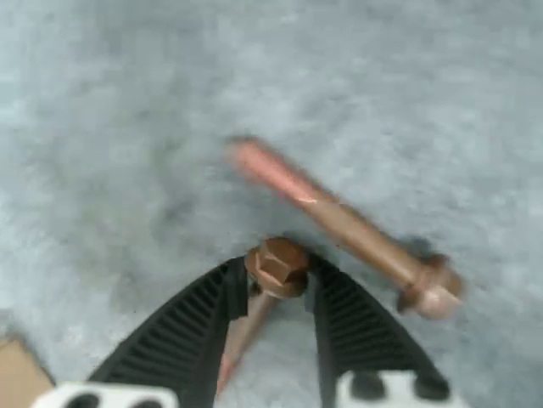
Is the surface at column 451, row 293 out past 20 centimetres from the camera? nope
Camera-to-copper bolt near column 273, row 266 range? 11.6 centimetres
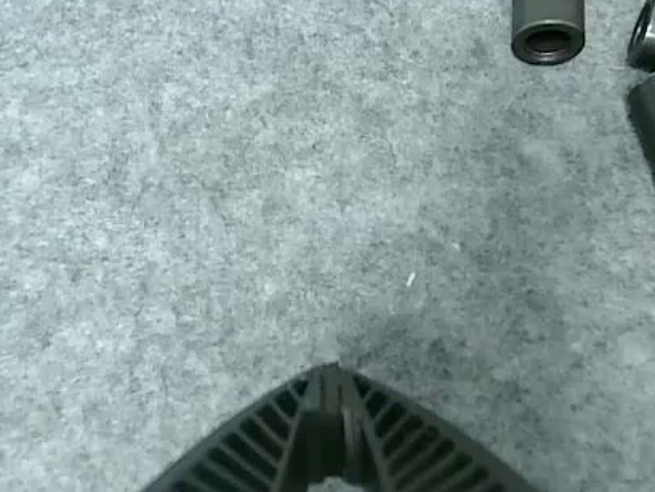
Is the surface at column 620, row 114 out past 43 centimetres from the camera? nope
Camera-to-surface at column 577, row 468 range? 15.6 centimetres
